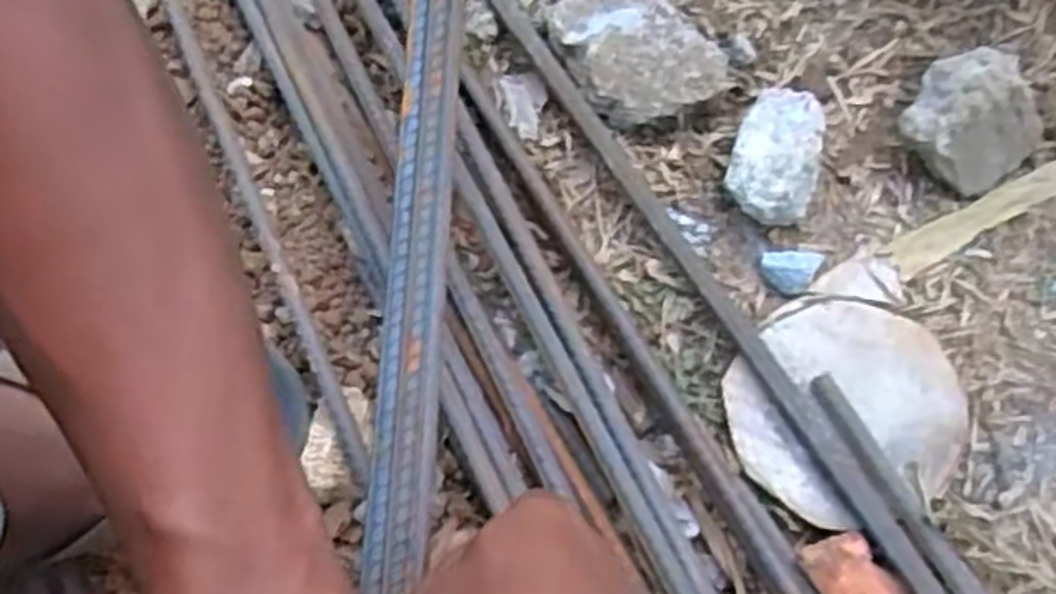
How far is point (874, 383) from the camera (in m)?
0.461
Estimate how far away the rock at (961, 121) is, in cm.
51.1
